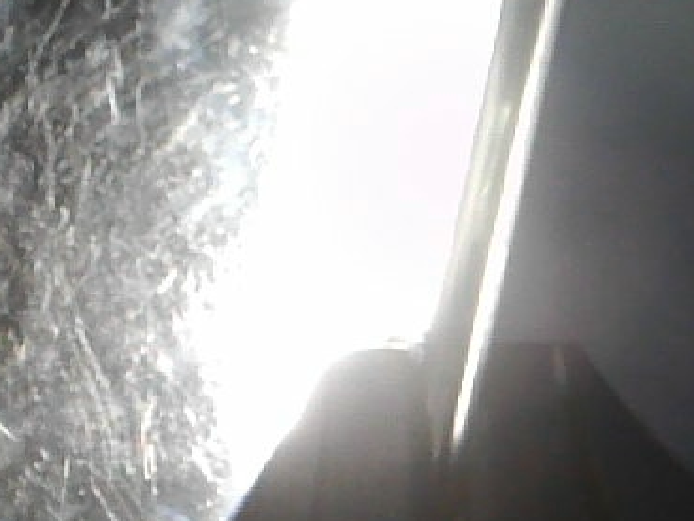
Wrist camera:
the point at <236, 70> z distance from camera - 15.3cm.
lens-to-point at <608, 406> distance - 9.0cm.
the point at <253, 240> camera range - 15.2cm.
